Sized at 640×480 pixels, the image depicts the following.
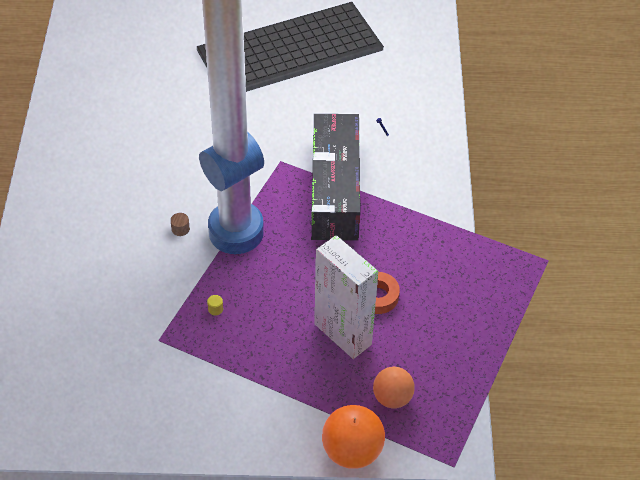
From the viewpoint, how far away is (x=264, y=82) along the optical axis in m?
2.006

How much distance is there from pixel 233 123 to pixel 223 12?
19.5 cm

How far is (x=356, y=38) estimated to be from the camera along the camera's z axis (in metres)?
2.070

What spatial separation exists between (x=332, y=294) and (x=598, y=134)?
4.937 ft

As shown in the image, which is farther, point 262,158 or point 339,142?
point 339,142

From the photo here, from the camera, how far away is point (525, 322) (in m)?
2.560

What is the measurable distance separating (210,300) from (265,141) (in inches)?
13.64

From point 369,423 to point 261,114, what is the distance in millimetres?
653

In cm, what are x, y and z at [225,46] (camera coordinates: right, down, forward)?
(-11.8, -24.2, 147.7)

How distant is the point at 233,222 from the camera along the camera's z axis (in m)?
1.752

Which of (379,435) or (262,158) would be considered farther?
(262,158)

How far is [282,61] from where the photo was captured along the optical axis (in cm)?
203.5

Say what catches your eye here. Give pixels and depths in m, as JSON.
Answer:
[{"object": "ball", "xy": [393, 387], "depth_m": 1.585}]

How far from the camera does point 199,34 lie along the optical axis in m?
2.095

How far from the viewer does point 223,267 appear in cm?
177.2

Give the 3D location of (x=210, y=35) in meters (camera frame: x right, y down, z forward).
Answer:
(-0.137, -0.255, 1.470)

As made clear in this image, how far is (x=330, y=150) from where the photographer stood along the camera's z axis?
183.1cm

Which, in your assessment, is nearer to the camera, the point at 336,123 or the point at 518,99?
the point at 336,123
